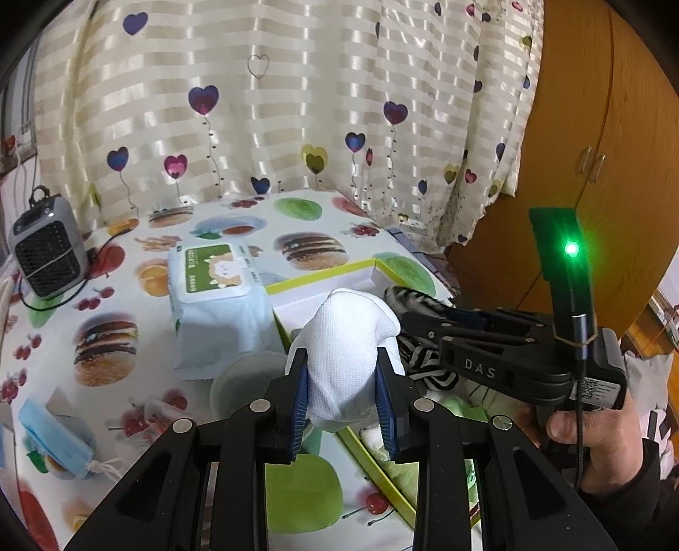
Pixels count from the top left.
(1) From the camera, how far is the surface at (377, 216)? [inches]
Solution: 29.3 in
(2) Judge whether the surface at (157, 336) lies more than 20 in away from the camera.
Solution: No
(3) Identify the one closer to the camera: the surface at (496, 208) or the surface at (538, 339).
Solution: The surface at (538, 339)
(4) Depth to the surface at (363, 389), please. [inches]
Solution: 4.0 in
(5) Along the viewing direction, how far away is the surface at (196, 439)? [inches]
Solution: 2.4 in
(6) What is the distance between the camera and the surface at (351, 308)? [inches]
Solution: 4.1 in
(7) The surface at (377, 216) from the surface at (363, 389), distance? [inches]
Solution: 27.5 in
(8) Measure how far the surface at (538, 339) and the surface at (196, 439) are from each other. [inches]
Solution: 7.0 in
